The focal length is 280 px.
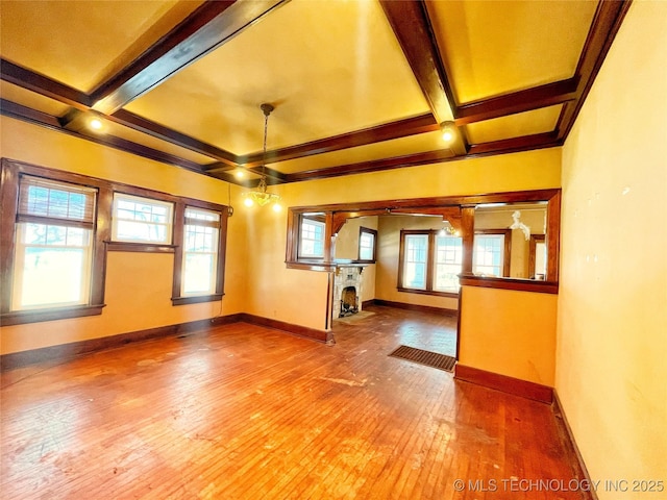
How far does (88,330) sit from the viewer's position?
3.63 meters

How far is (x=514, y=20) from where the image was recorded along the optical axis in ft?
5.41

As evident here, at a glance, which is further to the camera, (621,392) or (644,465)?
(621,392)

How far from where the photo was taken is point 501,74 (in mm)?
2131

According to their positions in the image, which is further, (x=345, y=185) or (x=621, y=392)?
(x=345, y=185)

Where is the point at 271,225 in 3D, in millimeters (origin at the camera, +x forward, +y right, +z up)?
(5348, -1205, 476)

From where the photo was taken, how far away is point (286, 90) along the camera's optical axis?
249cm

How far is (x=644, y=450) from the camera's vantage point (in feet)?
3.72

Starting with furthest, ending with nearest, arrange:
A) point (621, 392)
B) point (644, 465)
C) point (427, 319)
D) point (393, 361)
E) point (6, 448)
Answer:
point (427, 319)
point (393, 361)
point (6, 448)
point (621, 392)
point (644, 465)

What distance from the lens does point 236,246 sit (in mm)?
5496

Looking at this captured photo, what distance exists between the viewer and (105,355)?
3576mm

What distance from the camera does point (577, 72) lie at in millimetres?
2012

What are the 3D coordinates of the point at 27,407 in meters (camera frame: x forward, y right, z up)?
(2.36, -2.62, -1.35)

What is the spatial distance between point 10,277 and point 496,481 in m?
5.01

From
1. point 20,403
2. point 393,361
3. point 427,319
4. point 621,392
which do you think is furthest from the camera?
point 427,319

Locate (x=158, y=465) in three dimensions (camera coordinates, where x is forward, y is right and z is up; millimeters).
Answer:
(1826, -1159, -1428)

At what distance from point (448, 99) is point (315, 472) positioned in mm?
3015

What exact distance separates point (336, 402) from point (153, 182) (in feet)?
13.4

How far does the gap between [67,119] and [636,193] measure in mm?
5066

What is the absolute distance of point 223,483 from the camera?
67.4 inches

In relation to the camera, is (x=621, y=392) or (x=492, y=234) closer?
(x=621, y=392)

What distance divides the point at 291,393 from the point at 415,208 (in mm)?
2802

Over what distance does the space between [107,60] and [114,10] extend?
26.4 inches
